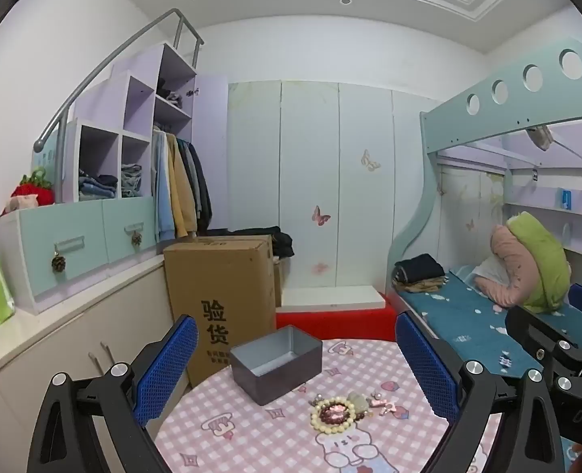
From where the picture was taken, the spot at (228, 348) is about 1.03 metres away.
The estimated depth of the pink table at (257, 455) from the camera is 0.23 metres.
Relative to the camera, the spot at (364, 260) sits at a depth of 1.69 metres.
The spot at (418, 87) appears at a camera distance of 1.49 metres.
